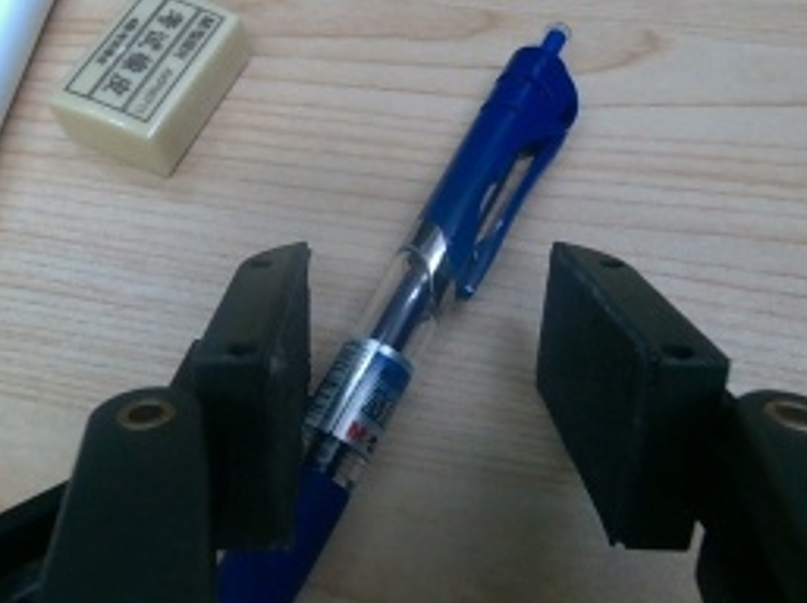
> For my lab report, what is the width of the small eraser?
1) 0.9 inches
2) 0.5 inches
1
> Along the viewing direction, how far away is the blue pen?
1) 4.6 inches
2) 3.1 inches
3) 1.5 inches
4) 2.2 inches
1
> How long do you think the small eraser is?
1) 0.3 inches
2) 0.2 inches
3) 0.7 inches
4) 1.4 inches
4
